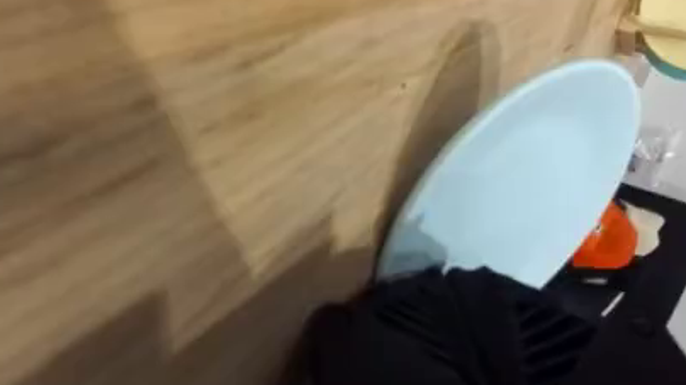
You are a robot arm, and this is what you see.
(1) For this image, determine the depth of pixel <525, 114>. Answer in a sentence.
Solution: The camera is 7.2 inches from pixel <525, 114>.
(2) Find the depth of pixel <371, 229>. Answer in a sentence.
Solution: It's roughly 6.4 inches from the lens.
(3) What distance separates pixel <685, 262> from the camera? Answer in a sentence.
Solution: I'd estimate 84.1 inches.
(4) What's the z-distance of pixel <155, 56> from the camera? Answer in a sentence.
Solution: It's 3.0 inches away.
